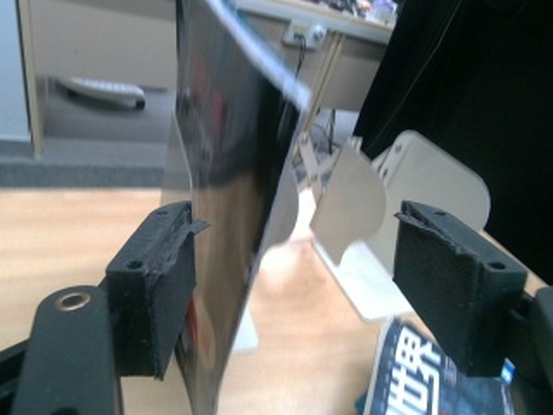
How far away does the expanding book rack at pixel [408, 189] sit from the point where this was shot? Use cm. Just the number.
47.9
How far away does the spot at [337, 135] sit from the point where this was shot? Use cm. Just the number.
221.2
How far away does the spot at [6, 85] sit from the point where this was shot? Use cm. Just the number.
125.1
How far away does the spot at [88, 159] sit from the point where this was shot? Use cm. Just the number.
151.4
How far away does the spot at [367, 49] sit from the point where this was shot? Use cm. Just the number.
170.9
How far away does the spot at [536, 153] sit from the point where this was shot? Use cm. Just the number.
126.5
